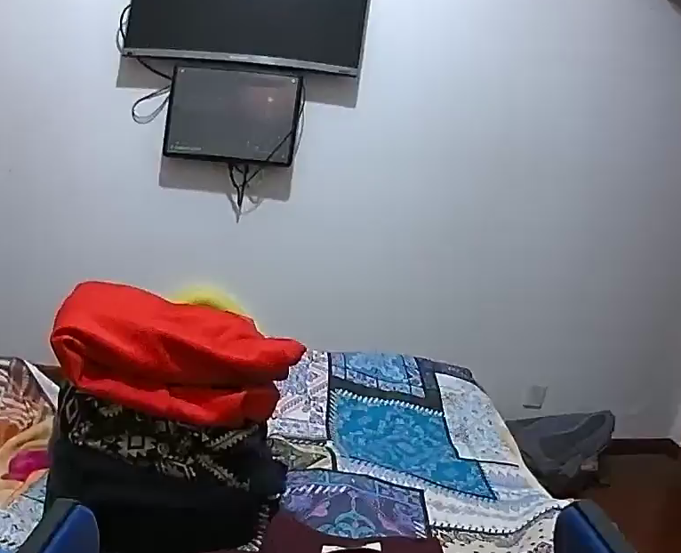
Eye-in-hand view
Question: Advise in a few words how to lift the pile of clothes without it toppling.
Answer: Support it from underneath, keeping it level.

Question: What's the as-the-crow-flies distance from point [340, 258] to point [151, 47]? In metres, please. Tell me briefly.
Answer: As the crow flies, point [340, 258] to point [151, 47] is 0.91 m.

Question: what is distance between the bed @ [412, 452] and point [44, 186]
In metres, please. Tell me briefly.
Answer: Taking depth into account, the bed @ [412, 452] and point [44, 186] are 1.44 m apart.

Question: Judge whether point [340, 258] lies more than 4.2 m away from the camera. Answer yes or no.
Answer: No.

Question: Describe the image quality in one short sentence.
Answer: The image is somewhat soft and grainy, with dim indoor lighting.

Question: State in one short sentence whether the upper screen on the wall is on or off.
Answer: The upper screen looks dark and appears to be off.

